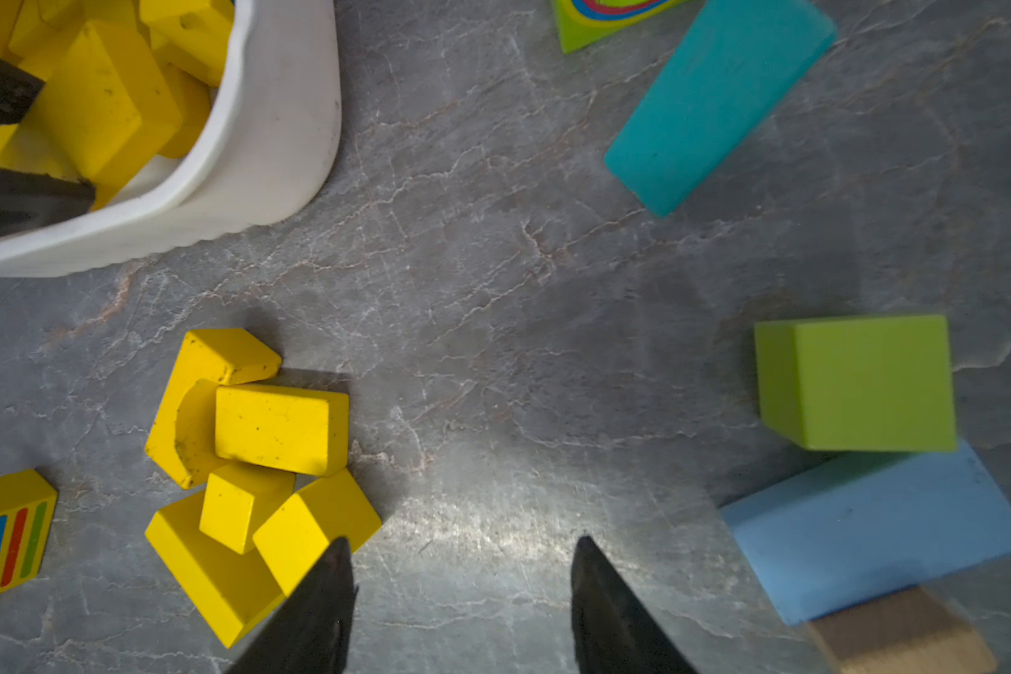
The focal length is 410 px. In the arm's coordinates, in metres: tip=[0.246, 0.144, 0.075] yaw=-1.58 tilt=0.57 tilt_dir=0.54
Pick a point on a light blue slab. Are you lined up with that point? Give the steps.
Light blue slab: at (759, 35)
Going straight down, the gripper lands at: (512, 477)
Gap right in the picture ≈ 0.068 m
Gap up in the picture ≈ 0.120 m
Picture right, in the arm's axes = (cos(yaw), sin(yaw)) = (cos(-1.58), sin(-1.58)) = (-0.009, -1.000)
Picture up, in the arm's axes = (-sin(yaw), cos(yaw)) = (1.000, -0.009)
Move = gap right · picture right + gap up · picture up = 0.068 · (-0.009, -1.000) + 0.120 · (1.000, -0.009) = (0.119, -0.069) m
New position = tip + move = (0.246, 0.144) + (0.119, -0.069) = (0.365, 0.075) m
Distance to move = √(0.119² + (-0.069)²) = 0.138 m
Lined up (within 0.02 m)? 0.138 ≥ 0.02, so no
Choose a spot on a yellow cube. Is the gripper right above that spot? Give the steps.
Yellow cube: at (327, 512)
Going straight down, the gripper lands at: (512, 477)
Gap right in the picture ≈ -0.067 m
Gap up in the picture ≈ -0.012 m
Picture right, in the arm's axes = (cos(yaw), sin(yaw)) = (cos(-1.58), sin(-1.58)) = (-0.009, -1.000)
Picture up, in the arm's axes = (-sin(yaw), cos(yaw)) = (1.000, -0.009)
Move = gap right · picture right + gap up · picture up = -0.067 · (-0.009, -1.000) + (-0.012) · (1.000, -0.009) = (-0.011, 0.067) m
New position = tip + move = (0.246, 0.144) + (-0.011, 0.067) = (0.235, 0.211) m
Distance to move = √((-0.011)² + 0.067²) = 0.068 m
Lined up (within 0.02 m)? 0.068 ≥ 0.02, so no
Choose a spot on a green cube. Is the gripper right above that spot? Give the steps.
Green cube: at (852, 376)
Going straight down, the gripper lands at: (512, 477)
Gap right in the picture ≈ 0.089 m
Gap up in the picture ≈ 0.042 m
Picture right, in the arm's axes = (cos(yaw), sin(yaw)) = (cos(-1.58), sin(-1.58)) = (-0.009, -1.000)
Picture up, in the arm's axes = (-sin(yaw), cos(yaw)) = (1.000, -0.009)
Move = gap right · picture right + gap up · picture up = 0.089 · (-0.009, -1.000) + 0.042 · (1.000, -0.009) = (0.041, -0.089) m
New position = tip + move = (0.246, 0.144) + (0.041, -0.089) = (0.287, 0.055) m
Distance to move = √(0.041² + (-0.089)²) = 0.098 m
Lined up (within 0.02 m)? 0.098 ≥ 0.02, so no
